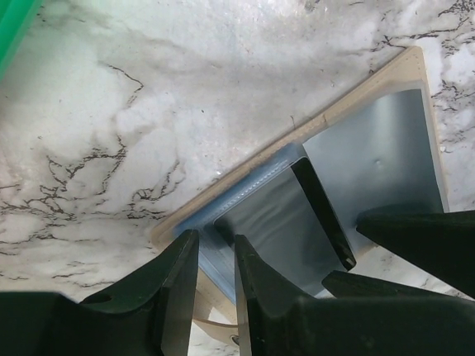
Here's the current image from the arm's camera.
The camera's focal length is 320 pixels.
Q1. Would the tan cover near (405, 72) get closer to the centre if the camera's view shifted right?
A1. yes

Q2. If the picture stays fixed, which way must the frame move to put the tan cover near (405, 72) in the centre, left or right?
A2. right

